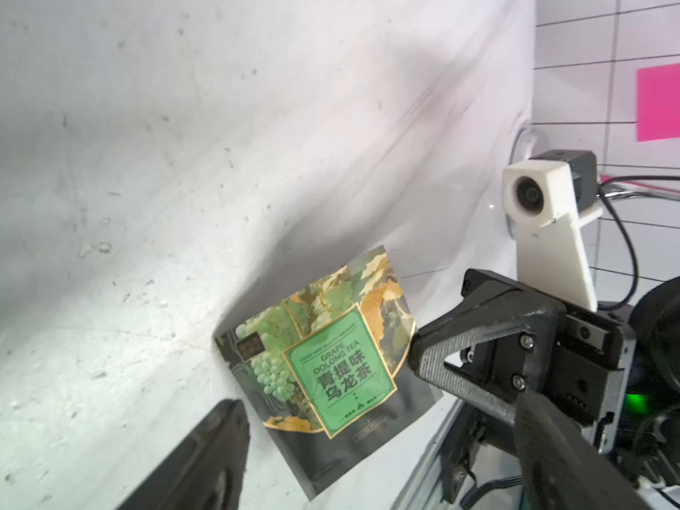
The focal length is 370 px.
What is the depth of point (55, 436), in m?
0.111
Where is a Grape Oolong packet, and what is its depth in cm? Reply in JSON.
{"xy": [314, 357], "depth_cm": 15.0}
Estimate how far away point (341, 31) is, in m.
0.197
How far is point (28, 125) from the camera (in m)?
0.099
